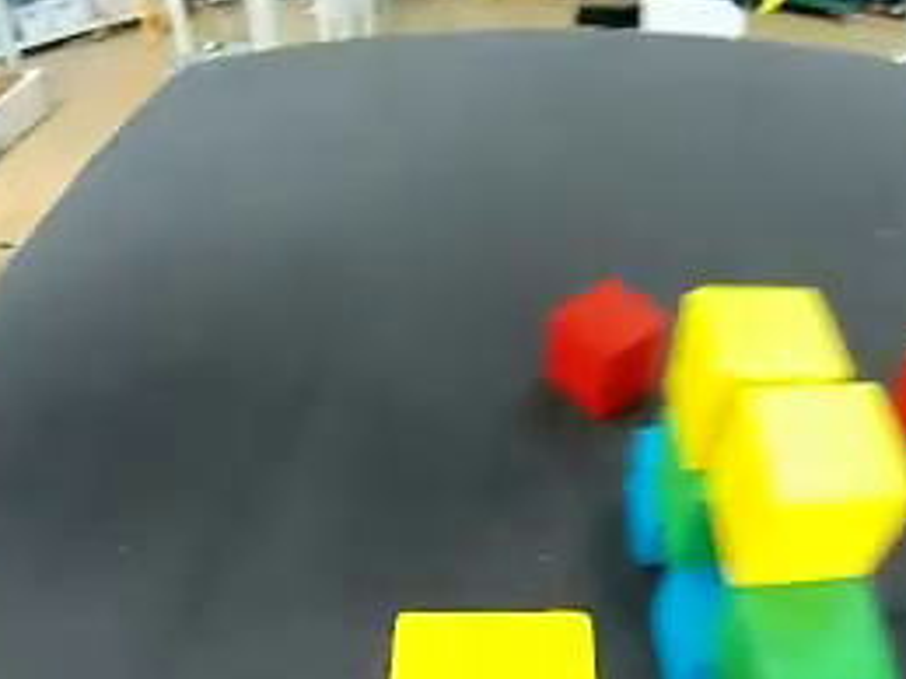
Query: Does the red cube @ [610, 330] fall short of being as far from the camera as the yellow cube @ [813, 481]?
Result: no
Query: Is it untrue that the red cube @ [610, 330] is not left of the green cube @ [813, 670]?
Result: yes
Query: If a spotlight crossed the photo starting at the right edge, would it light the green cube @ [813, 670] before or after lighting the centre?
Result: before
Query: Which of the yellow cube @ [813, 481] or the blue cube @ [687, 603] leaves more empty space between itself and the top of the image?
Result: the blue cube
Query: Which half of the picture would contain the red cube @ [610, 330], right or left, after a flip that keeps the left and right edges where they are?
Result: right
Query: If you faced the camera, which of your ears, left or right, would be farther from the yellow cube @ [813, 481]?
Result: right
